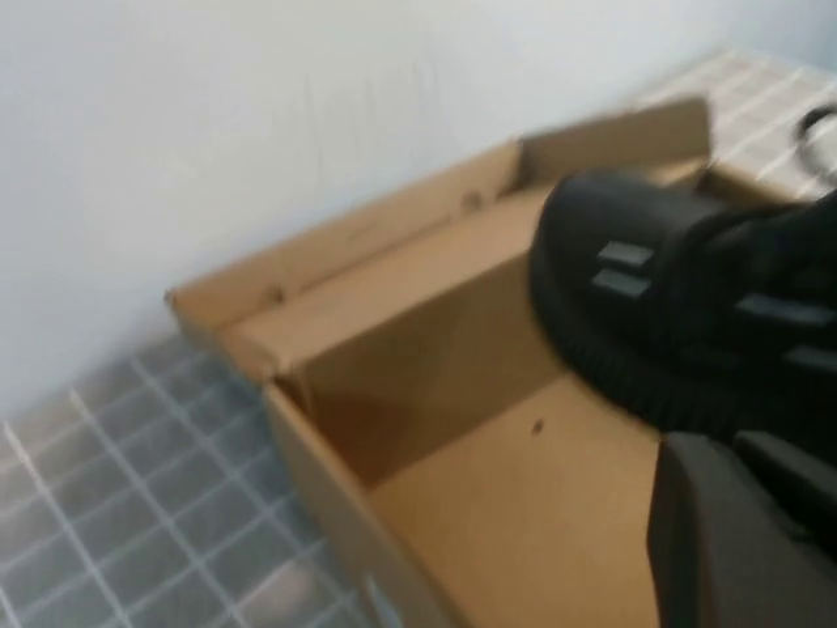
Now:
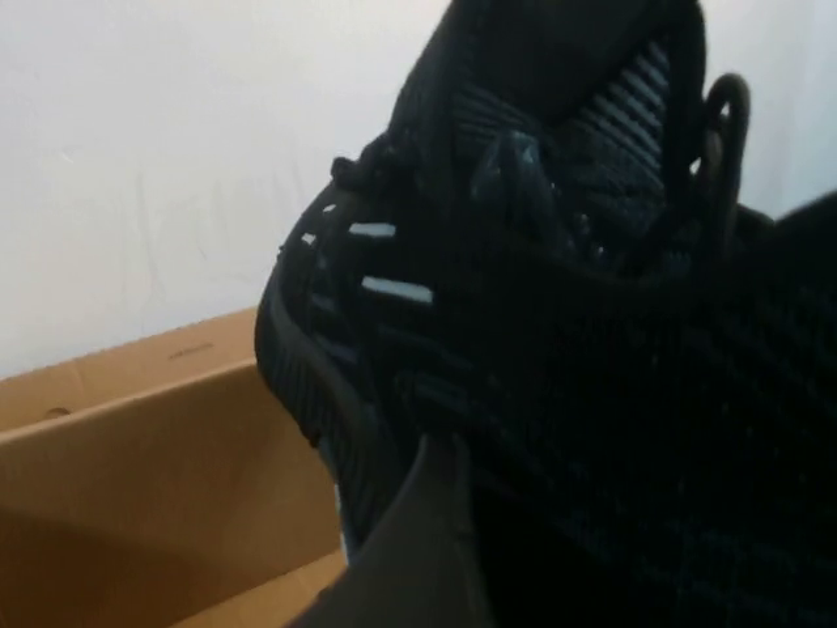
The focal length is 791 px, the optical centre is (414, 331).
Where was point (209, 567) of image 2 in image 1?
[455, 418]
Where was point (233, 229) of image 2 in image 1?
[383, 114]
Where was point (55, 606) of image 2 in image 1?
[362, 458]
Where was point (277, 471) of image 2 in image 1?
[503, 345]
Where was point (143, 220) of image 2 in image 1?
[314, 117]
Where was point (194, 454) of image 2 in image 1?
[452, 341]
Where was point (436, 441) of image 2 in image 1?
on the gripper
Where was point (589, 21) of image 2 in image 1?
out of view
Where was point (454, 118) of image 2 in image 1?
out of view
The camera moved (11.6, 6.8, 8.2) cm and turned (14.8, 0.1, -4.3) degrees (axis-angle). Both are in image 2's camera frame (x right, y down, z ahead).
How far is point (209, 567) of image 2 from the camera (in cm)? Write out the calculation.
Same point in image 1: (455, 418)
Lens distortion: small
With the camera's turn undone = (455, 418) rotated by (-14.8, -0.1, 4.3) degrees = (441, 639)
Disparity in x = 441 − 209 = 232 px
Pixels from centre = 441 − 414 = 27 px
Depth = (focal length × move right − pixels from centre × move ahead) ÷ disparity = (791 × 11.6 − 27 × 8.2) ÷ 232 = (9175.6 − 221.4) ÷ 232 = 8954.2 ÷ 232 = 38.6 cm
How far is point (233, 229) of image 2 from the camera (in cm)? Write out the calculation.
Same point in image 1: (383, 114)
Lens distortion: small
With the camera's turn undone = (383, 114) rotated by (-14.8, -0.1, 4.3) degrees = (391, 322)
Disparity in x = 391 − 233 = 158 px
Pixels from centre = 391 − 414 = -23 px
Depth = (focal length × move right − pixels from centre × move ahead) ÷ disparity = (791 × 11.6 − (-23) × 8.2) ÷ 158 = (9175.6 − (-188.6)) ÷ 158 = 9364.2 ÷ 158 = 59.3 cm
